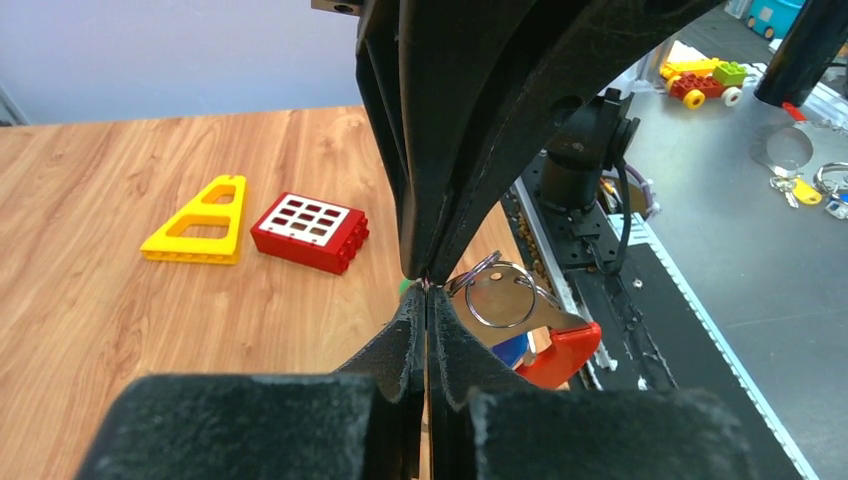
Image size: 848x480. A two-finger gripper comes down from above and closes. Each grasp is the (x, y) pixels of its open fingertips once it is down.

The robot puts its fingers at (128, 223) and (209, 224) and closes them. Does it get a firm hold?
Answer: No

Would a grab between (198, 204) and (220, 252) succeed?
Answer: No

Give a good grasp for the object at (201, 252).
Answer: [[218, 231], [250, 179]]

